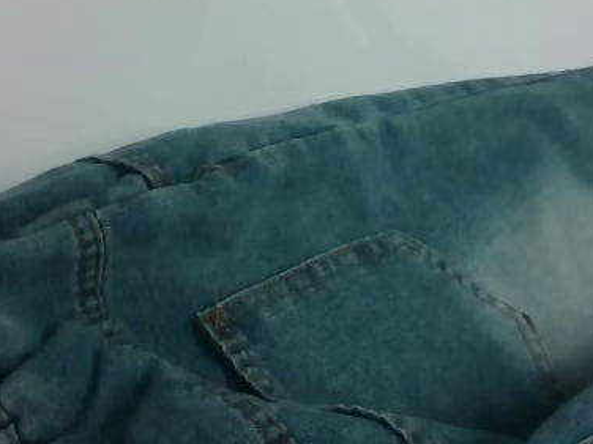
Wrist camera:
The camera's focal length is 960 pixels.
the patch pocket @ <382, 328> z-depth	35.3 cm
the spot at pixel <193, 227> distance from viewpoint	31.7 cm
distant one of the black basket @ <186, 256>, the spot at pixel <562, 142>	not found
